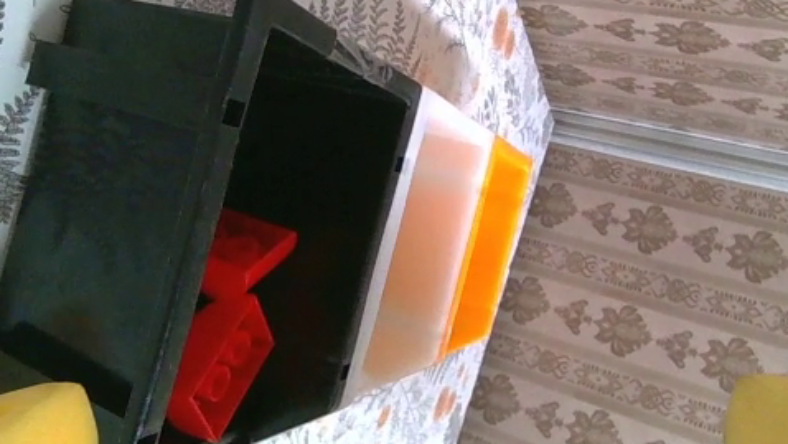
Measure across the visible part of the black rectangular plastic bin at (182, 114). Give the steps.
Physical span ≈ 12.9 cm
Edges: (18, 214), (362, 306)
Span in pixels = sqrt((362 - 18)^2 + (306 - 214)^2) = 356 px
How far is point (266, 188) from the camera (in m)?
0.283
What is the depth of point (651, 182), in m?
0.887
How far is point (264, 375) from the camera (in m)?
0.274
